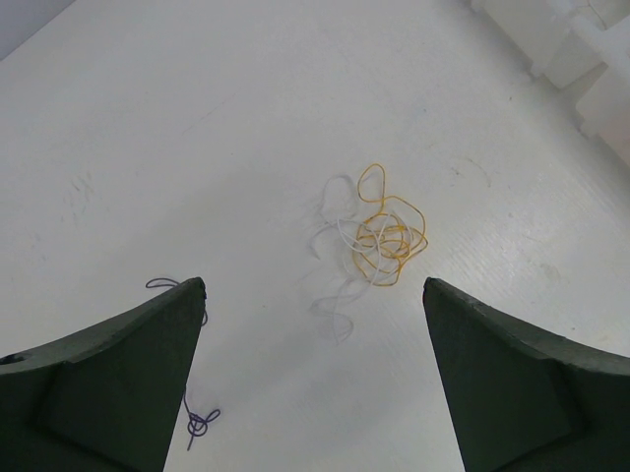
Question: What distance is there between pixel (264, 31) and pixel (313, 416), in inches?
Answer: 15.5 inches

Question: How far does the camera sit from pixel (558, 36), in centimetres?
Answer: 29.7 centimetres

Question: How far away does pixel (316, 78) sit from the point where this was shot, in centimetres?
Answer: 39.5 centimetres

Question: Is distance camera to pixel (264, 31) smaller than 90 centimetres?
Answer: yes

